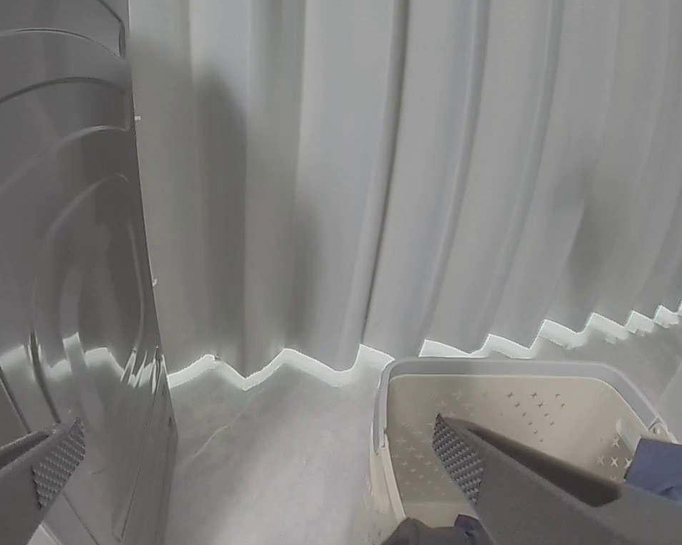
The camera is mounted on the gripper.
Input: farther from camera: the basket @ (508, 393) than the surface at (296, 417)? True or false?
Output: false
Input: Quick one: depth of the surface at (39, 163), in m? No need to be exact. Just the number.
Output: 0.18
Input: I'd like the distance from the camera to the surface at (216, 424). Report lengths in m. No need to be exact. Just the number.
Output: 0.76
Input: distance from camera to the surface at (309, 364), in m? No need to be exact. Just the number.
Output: 0.96
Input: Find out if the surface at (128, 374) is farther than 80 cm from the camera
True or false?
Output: false
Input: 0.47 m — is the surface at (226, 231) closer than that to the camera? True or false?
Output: false
